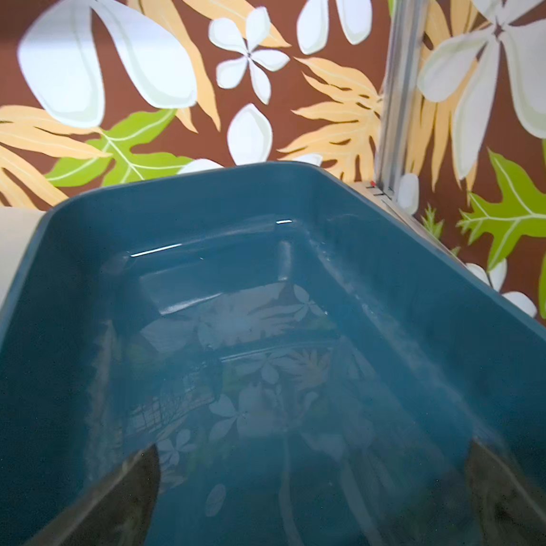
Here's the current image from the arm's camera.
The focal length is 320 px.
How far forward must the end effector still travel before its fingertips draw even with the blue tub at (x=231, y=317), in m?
0.164 m

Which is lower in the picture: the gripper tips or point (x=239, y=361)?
the gripper tips

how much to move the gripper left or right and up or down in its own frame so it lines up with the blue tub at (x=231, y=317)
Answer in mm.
left 67 mm; down 55 mm

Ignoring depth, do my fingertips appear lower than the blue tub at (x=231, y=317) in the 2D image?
yes

